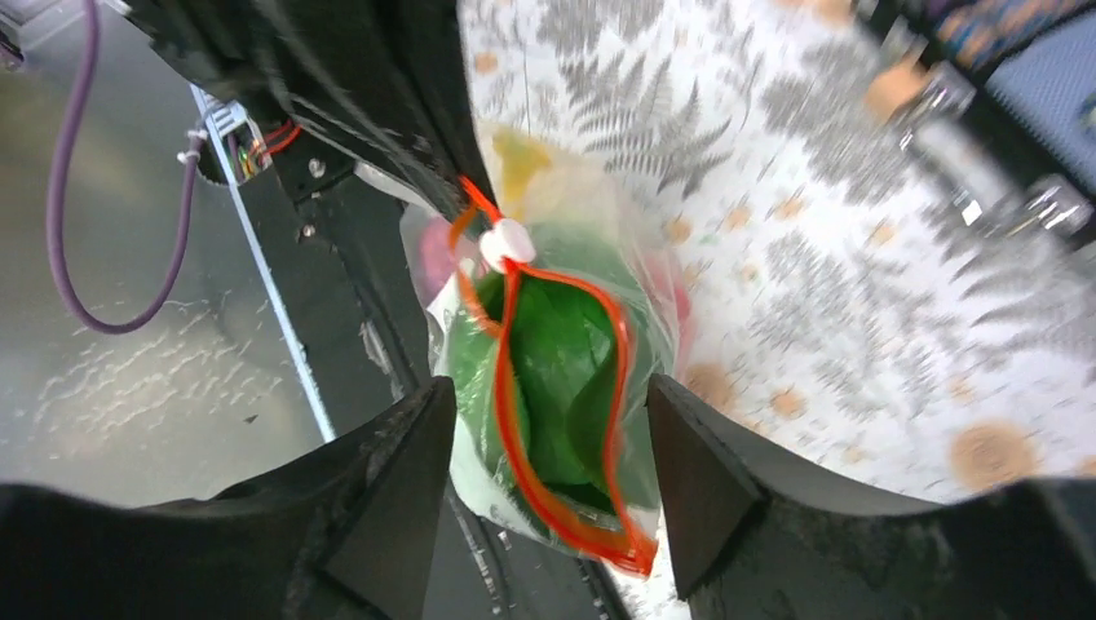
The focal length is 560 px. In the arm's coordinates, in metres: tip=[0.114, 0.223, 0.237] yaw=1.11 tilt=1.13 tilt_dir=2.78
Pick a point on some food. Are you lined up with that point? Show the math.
Food: pixel (557, 367)
Spot straight below the gripper: (567, 394)
Gap right in the image ≈ -0.003 m
Gap up in the image ≈ 0.009 m
Image right, in the arm's axes = (cos(yaw), sin(yaw)) = (cos(1.11), sin(1.11)) = (0.445, 0.896)
Image up, in the arm's axes = (-sin(yaw), cos(yaw)) = (-0.896, 0.445)
Move = gap right × image right + gap up × image up = -0.003 × (0.445, 0.896) + 0.009 × (-0.896, 0.445) = (-0.009, 0.001) m
Goal = tip + move = (0.114, 0.223) + (-0.009, 0.001) = (0.105, 0.224) m
Length of the move = √((-0.009)² + 0.001²) = 0.009 m
Lined up (within 0.02 m)? 0.009 < 0.02, so yes
